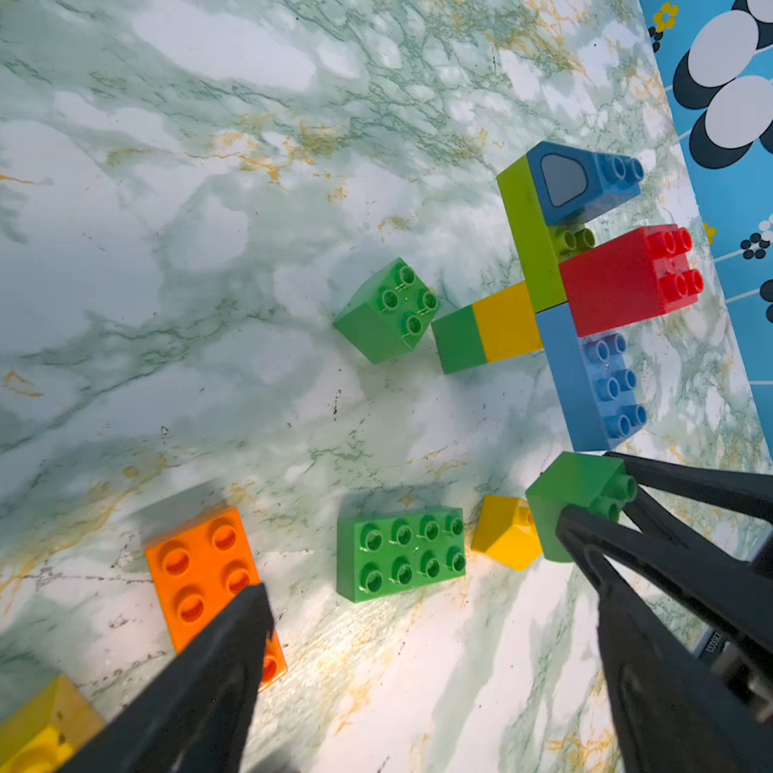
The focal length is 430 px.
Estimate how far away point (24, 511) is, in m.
0.15
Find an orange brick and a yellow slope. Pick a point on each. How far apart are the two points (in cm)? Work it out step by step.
Orange brick: pixel (202, 568), depth ≈ 15.8 cm
Yellow slope: pixel (506, 533), depth ≈ 23.8 cm
Gap in the image plane ≈ 12.8 cm
Depth gap = 23.8 - 15.8 = 8.0 cm
Total distance = √(gap in the image plane² + depth gap²) = √(12.8² + 8.0²) = 15.1 cm
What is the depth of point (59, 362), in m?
0.16
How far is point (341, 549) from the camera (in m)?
0.20
